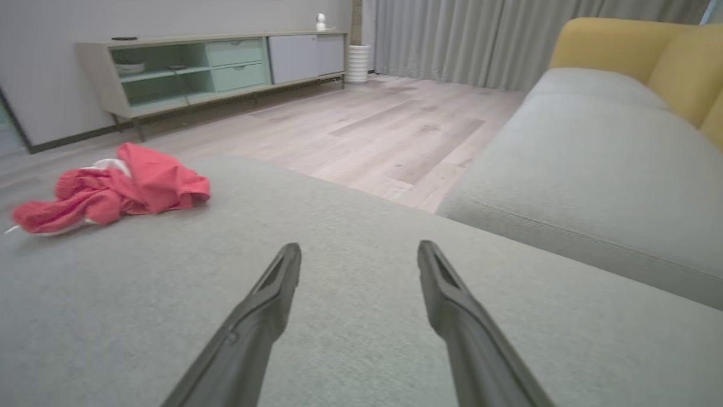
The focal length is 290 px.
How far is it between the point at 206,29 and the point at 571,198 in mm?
2498

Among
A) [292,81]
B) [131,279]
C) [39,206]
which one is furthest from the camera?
[292,81]

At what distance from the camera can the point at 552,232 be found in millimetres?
431

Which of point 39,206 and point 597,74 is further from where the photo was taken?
point 597,74

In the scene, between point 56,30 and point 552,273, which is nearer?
point 552,273

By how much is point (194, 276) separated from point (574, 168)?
0.618 meters

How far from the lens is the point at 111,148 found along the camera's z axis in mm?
1572

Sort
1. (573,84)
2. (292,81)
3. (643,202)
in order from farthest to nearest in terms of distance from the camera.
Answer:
1. (292,81)
2. (573,84)
3. (643,202)

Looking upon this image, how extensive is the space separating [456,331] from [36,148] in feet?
7.760

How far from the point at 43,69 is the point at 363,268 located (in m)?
2.215

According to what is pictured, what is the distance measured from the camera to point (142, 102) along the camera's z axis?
168.8 centimetres

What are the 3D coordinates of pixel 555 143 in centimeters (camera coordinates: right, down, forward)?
(42.5, -13.2, 64.7)

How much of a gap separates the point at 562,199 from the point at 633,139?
421mm

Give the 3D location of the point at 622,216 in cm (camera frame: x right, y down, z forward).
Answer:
(38.2, 1.8, 42.0)

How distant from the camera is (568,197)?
0.459 metres

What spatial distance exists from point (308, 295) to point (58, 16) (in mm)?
2228

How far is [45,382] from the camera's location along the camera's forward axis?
0.580 feet

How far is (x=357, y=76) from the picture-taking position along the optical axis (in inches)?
128.51

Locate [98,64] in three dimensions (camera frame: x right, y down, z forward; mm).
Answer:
(-1373, -730, 1490)

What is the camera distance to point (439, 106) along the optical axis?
2.484 meters

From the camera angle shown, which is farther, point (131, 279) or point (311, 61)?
point (311, 61)

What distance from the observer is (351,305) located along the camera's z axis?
0.229m

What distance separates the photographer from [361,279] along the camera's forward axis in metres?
0.255
